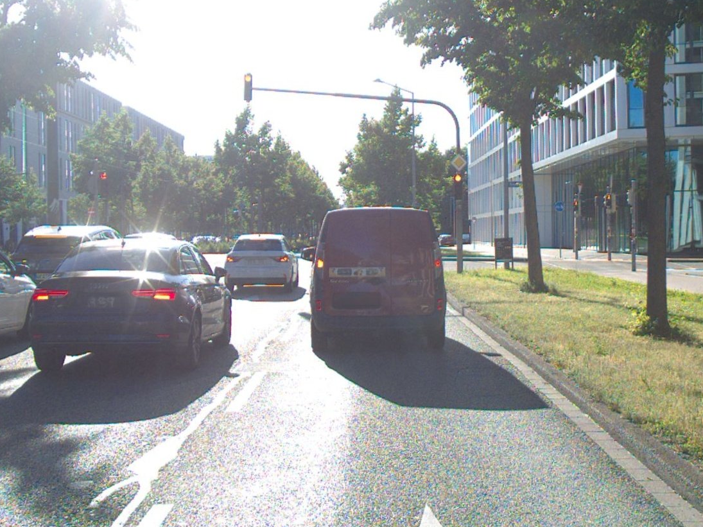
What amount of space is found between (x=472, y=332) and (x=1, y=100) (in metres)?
11.8

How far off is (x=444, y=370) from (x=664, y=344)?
312cm

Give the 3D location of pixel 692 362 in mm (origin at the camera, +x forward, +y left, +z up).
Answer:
(10739, -3567, -991)

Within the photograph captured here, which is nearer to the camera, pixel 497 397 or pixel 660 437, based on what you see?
pixel 660 437

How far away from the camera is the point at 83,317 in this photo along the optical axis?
34.9ft

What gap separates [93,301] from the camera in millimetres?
10674

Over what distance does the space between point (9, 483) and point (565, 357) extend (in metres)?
6.50

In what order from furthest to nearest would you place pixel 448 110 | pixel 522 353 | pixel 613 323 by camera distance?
pixel 448 110 > pixel 613 323 > pixel 522 353

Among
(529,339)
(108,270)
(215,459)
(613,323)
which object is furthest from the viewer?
(613,323)

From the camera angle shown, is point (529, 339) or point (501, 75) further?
point (501, 75)

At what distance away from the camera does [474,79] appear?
81.2 ft

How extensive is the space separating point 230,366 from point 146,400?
101 inches

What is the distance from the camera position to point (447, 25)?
22808 millimetres

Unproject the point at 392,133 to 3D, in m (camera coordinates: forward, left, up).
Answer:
(77.76, -3.09, 9.32)

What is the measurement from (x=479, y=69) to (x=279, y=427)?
17.9 m

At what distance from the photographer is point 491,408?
29.9ft

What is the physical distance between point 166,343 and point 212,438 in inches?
123

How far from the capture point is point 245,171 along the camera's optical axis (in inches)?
3127

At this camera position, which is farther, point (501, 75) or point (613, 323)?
point (501, 75)

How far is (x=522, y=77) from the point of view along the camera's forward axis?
76.1 ft

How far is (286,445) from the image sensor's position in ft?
24.9

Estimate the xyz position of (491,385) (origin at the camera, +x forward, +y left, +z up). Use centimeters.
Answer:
(1030, -139, -116)

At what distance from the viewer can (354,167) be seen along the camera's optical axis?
76.9 m
